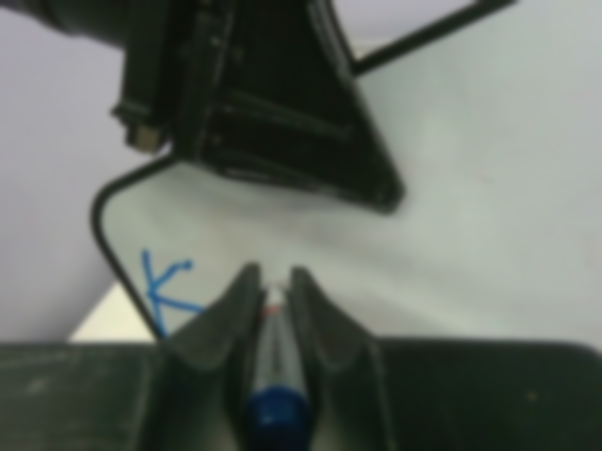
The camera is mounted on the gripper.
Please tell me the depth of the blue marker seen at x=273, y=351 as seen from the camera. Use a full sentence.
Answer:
The scene depth at the blue marker seen at x=273, y=351 is 8.7 centimetres.
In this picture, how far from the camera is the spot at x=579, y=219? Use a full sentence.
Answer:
In camera coordinates, the spot at x=579, y=219 has a depth of 15.3 centimetres.
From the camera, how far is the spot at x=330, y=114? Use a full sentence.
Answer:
The spot at x=330, y=114 is at a depth of 13.8 centimetres.
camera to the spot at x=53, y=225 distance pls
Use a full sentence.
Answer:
The camera is separated from the spot at x=53, y=225 by 56.8 centimetres.
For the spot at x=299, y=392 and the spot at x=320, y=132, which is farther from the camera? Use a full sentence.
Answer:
Of the spot at x=299, y=392 and the spot at x=320, y=132, the one sitting further away is the spot at x=320, y=132.
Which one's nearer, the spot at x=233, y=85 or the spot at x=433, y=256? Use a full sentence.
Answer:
Of the spot at x=433, y=256 and the spot at x=233, y=85, the one nearer the lens is the spot at x=233, y=85.
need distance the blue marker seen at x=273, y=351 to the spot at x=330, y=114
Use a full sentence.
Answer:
The actual distance between the blue marker seen at x=273, y=351 and the spot at x=330, y=114 is close to 8.4 centimetres.
